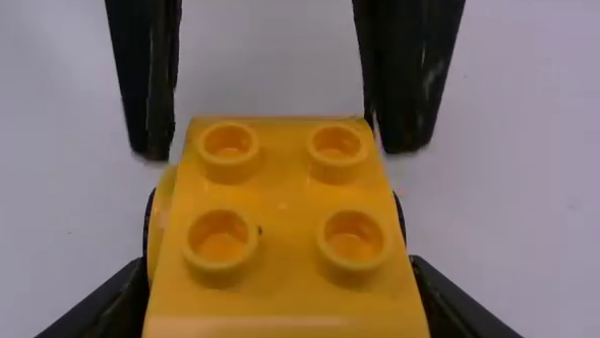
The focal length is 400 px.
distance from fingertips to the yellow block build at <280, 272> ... 5 cm.
